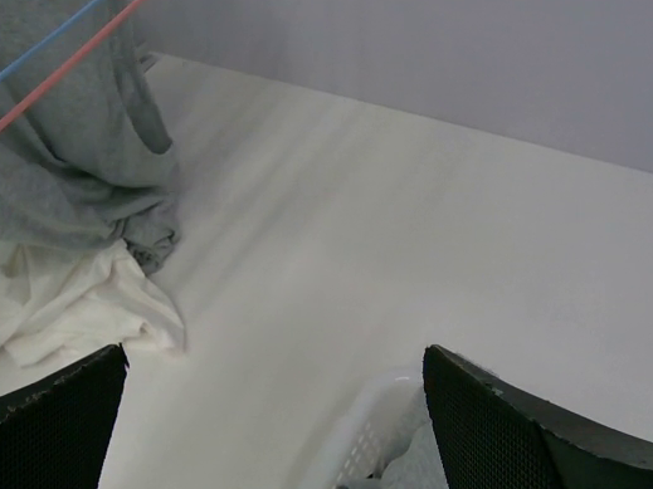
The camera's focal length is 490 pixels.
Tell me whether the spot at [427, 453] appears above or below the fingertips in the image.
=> below
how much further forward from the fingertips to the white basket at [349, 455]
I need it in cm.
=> approx. 5.0 cm
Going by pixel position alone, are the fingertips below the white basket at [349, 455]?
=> no
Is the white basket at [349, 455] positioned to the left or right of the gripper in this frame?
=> right
